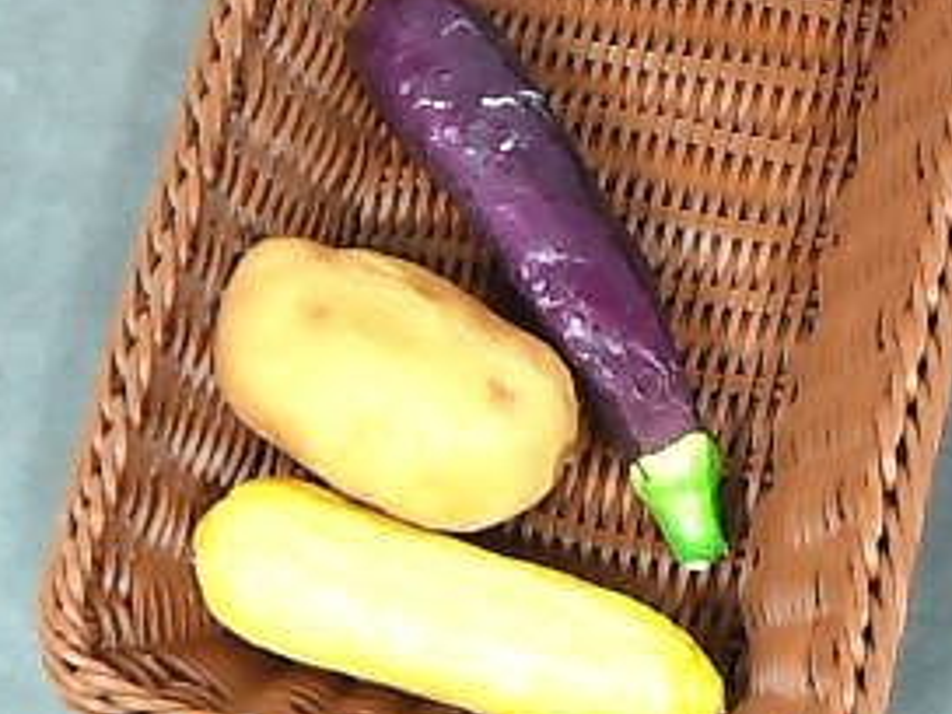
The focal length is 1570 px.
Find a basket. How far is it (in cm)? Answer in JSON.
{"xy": [897, 365], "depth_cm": 35.4}
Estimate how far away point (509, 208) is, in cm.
38.2
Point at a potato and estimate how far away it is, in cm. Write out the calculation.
Pixel: (393, 379)
Edge pixels: (222, 300), (563, 470)
Apparent size = √((563 - 222)² + (470 - 300)²) = 381 px
True size ≈ 9.0 cm
Depth = focal length × true size / apparent size = 1570 × 9.0 / 381 = 37.1 cm
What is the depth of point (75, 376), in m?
0.445
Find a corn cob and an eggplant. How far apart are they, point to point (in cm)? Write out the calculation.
Corn cob: pixel (460, 614), depth ≈ 36.5 cm
Eggplant: pixel (530, 225), depth ≈ 38.0 cm
Gap across the image ≈ 9.5 cm
Depth gap = 38.0 - 36.5 = 1.5 cm
Straight-line distance = √(gap across the image² + depth gap²) = √(9.5² + 1.5²) = 9.6 cm
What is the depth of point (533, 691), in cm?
36.3
